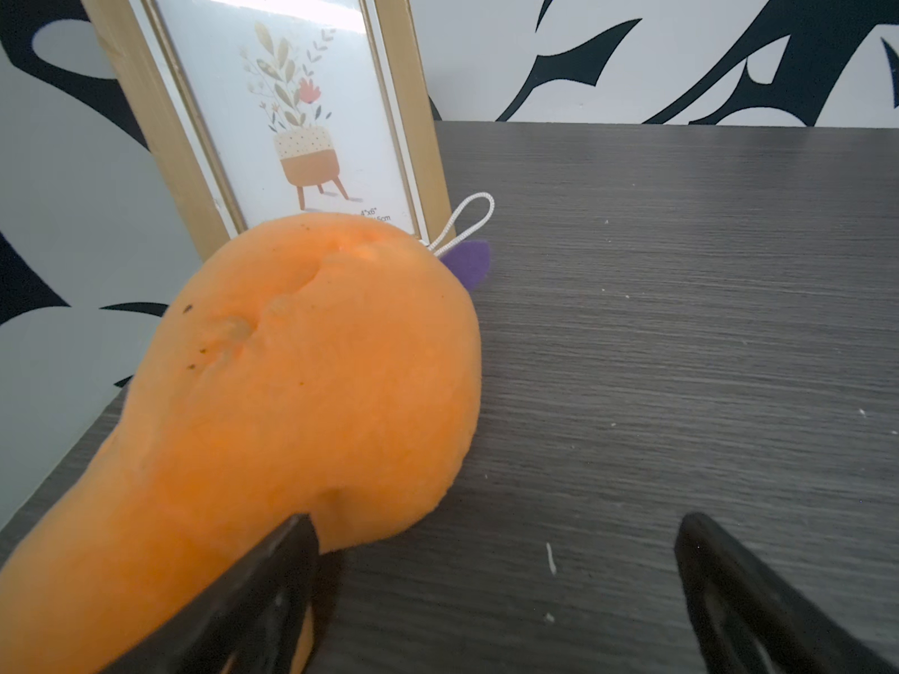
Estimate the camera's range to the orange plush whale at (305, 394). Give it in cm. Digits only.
10.4
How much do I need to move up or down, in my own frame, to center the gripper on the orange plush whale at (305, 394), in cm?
2.5 up
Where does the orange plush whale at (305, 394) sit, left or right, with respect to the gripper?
left
